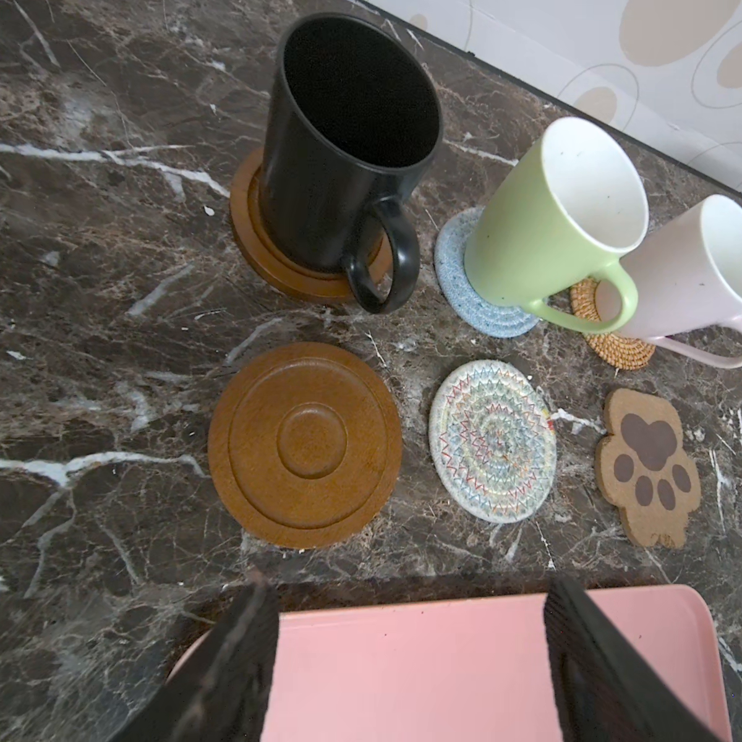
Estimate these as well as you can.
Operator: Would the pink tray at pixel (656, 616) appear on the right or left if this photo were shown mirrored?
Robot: Left.
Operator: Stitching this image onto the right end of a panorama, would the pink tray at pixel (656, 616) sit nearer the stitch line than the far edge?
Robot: No.
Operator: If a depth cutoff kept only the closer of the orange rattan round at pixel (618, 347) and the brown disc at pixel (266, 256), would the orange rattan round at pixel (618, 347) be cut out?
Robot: Yes.
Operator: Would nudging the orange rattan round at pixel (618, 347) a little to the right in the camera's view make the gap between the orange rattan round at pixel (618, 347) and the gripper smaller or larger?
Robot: Larger.
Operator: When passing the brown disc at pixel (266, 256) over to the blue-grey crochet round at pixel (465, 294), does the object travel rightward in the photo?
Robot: Yes.
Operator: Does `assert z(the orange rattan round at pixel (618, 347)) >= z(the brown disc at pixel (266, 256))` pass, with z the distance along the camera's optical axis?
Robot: Yes.
